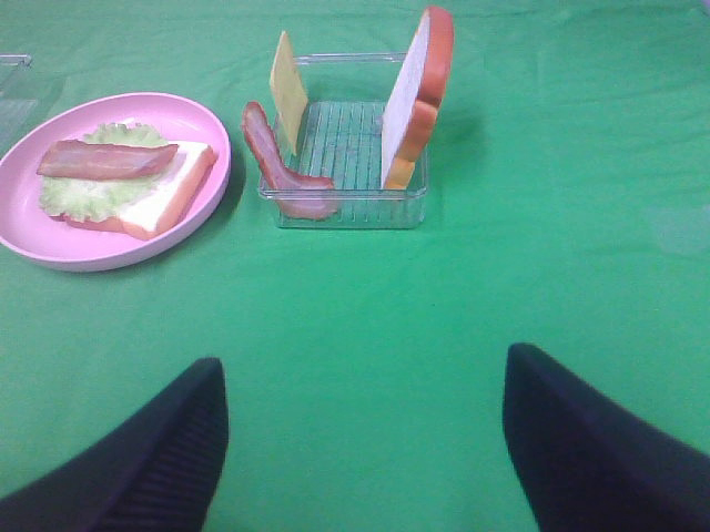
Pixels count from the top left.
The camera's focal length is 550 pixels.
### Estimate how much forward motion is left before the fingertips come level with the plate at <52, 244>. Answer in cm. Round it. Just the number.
34

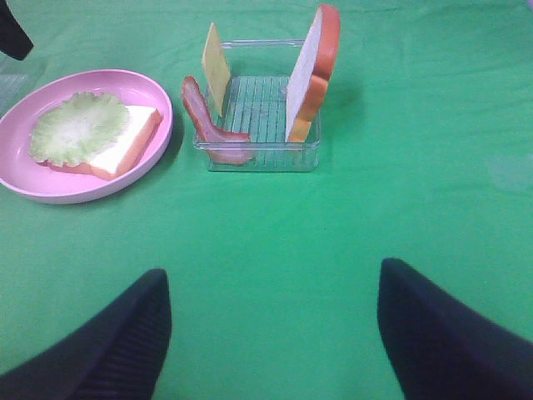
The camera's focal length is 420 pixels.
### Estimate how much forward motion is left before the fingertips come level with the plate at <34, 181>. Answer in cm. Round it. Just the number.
34

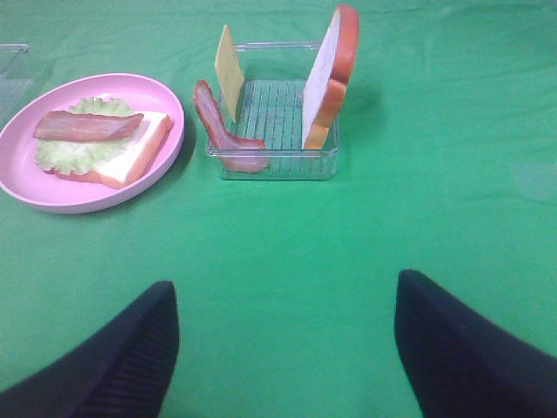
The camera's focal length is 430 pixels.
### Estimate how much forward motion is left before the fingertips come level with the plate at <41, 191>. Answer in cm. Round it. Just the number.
34

